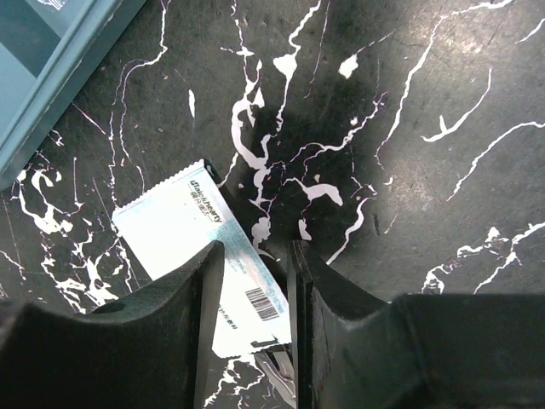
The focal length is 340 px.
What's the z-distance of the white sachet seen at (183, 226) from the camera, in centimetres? 15.3
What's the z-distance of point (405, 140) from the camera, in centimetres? 11.7
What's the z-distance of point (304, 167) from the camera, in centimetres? 13.1
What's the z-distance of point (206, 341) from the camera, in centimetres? 11.2
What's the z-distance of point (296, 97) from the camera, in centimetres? 11.8
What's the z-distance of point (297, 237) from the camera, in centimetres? 14.9
